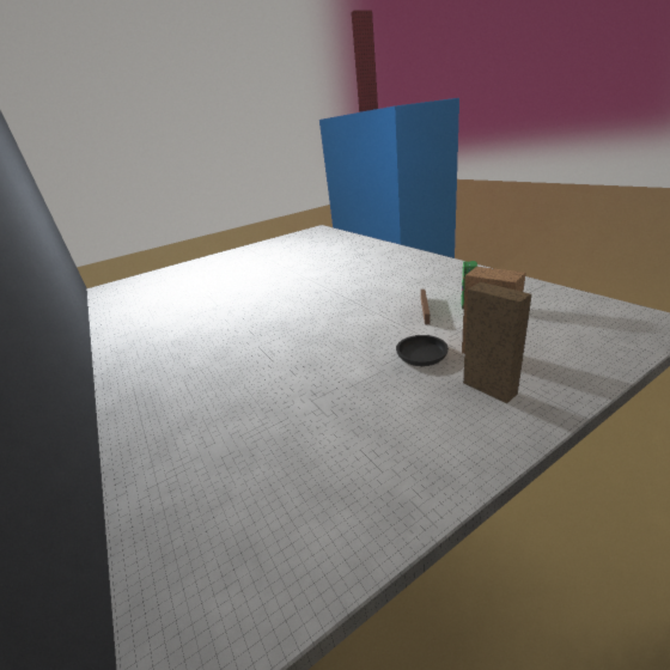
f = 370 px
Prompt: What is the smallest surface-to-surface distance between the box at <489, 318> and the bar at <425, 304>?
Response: 17.8 cm

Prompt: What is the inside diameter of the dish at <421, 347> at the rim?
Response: 7.7 cm

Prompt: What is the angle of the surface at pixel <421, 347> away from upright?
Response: 88°

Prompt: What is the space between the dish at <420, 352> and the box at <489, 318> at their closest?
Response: 5.5 cm

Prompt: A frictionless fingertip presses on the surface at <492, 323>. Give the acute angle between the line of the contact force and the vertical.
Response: 90°

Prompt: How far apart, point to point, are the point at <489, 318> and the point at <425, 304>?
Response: 28.3 cm

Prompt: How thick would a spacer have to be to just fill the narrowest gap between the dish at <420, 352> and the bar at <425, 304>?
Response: 6.2 cm

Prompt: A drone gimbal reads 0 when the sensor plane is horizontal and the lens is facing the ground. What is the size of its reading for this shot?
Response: 61°

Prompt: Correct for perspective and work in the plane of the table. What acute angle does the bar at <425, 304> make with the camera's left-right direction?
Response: 82°

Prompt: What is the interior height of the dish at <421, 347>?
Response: 1.1 cm

